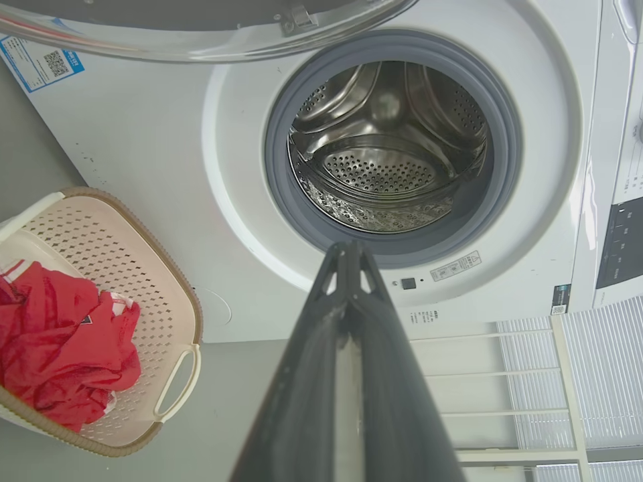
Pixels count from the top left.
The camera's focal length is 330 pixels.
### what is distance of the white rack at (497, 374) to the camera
Its depth is about 172.5cm.

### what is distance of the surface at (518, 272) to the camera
Its depth is about 47.1cm.

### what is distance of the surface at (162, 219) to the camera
Its depth is about 54.9cm.

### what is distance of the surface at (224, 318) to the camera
Its depth is about 66.4cm.

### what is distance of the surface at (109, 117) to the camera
Its depth is about 46.6cm.

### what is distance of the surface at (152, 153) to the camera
Its depth is about 48.3cm.

